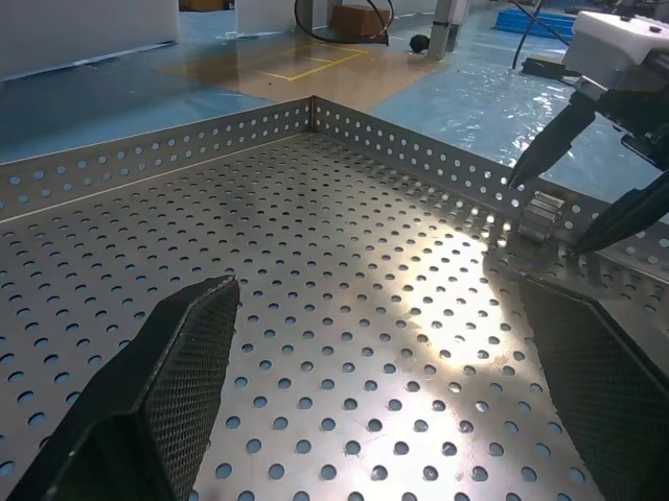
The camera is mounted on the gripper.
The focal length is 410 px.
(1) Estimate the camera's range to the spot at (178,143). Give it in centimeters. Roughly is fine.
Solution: 37 centimeters.
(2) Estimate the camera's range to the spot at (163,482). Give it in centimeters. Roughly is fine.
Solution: 6 centimeters.
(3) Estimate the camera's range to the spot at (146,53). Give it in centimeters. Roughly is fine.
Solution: 74 centimeters.
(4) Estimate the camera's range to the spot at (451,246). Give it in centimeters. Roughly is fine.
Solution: 31 centimeters.
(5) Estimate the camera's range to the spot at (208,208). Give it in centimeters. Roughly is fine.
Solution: 33 centimeters.
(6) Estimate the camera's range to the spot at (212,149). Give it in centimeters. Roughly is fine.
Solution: 40 centimeters.
